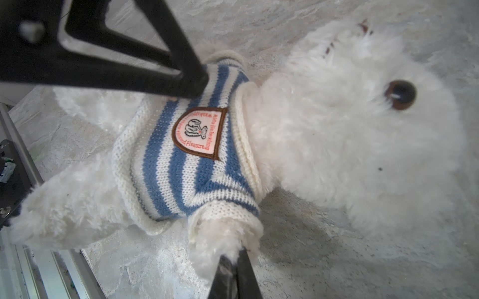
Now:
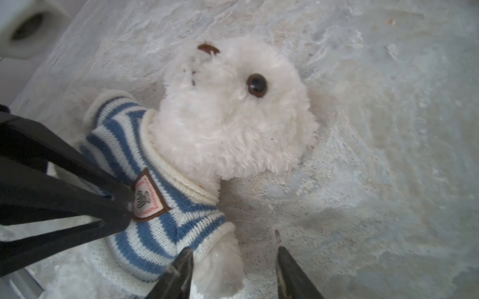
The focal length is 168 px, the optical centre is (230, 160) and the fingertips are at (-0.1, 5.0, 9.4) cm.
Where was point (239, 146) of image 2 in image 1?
[330, 150]
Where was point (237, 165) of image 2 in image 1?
[311, 174]
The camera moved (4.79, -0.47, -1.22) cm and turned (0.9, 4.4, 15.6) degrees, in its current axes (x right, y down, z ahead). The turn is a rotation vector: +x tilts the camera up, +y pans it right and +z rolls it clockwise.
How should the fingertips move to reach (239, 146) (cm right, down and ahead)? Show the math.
Same point in image 1: (330, 150)
Lens distortion: small
Without the rotation = (330, 150) rotated by (-0.9, -4.4, -15.6) degrees = (308, 129)
Shift in x = 308 - 239 = 69 px
Pixels from centre = 308 - 230 = 78 px
Depth = (focal length × move right - pixels from centre × move ahead) / shift = (168 × 4.79 - 78 × (-1.22)) / 69 = (804.72 - (-95.16)) / 69 = 899.88 / 69 = 13.0 cm
Right of the camera = (x - centre x) × depth / focal length = (239 - 230) × 13.0 / 168 = 0.7 cm
Down from the camera = (y - centre y) × depth / focal length = (146 - 160) × 13.0 / 168 = -1.1 cm
From the fingertips = (right, down, depth) - fingertips = (0.7, -1.1, 13.0) - (-0.1, 5.0, 9.4) = (0.8, -6.1, 3.6) cm
Would the fingertips close on that exact spot? no
